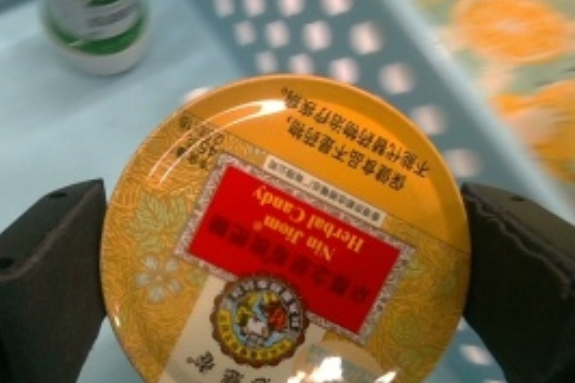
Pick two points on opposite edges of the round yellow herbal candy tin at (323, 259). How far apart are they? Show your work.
Physical size ~ 6.4 cm
Opposite edges: (102, 259), (467, 259)
Size in pixels = 467 - 102 = 365 px
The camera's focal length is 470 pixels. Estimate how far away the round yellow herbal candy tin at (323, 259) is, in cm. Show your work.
Distance from the camera = focal length * physical size / size in pixels = 470 * 6.4 / 365 = 8.2 cm
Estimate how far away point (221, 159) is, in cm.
7.9
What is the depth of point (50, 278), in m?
0.073
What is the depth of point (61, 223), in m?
0.079
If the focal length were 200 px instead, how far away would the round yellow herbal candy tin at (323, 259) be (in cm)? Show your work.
Distance from the camera = focal length * physical size / size in pixels = 200 * 6.4 / 365 = 3.5 cm
